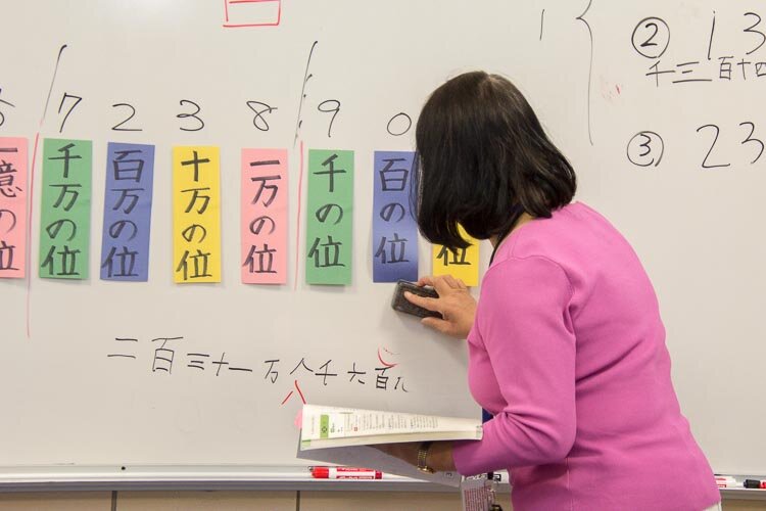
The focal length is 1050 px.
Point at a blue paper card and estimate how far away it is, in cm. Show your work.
Location: (393, 219)
Opposite edges: (392, 151), (394, 281)
Size in the image = sqrt((394 - 392)**2 + (281 - 151)**2) = 130 px
Real size ~ 23.8 cm
Distance = focal length * real size / size in the image = 1050 * 23.8 / 130 = 192.2 cm
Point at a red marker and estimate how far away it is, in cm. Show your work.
Location: (344, 473)
Opposite edges: (312, 472), (382, 474)
Size in the image = sqrt((382 - 312)**2 + (474 - 472)**2) = 70 px
Real size ~ 13.1 cm
Distance = focal length * real size / size in the image = 1050 * 13.1 / 70 = 196.5 cm
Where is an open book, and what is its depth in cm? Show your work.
Location: (377, 429)
Opposite edges: (301, 433), (477, 439)
Size in the image = sqrt((477 - 301)**2 + (439 - 433)**2) = 176 px
Real size ~ 26.4 cm
Distance = focal length * real size / size in the image = 1050 * 26.4 / 176 = 157.5 cm
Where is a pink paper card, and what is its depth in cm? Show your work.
Location: (264, 217)
Opposite edges: (264, 283), (265, 149)
Size in the image = sqrt((265 - 264)**2 + (283 - 149)**2) = 134 px
Real size ~ 24.3 cm
Distance = focal length * real size / size in the image = 1050 * 24.3 / 134 = 190.4 cm
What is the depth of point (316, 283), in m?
1.91
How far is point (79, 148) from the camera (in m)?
1.88
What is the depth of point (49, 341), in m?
1.89
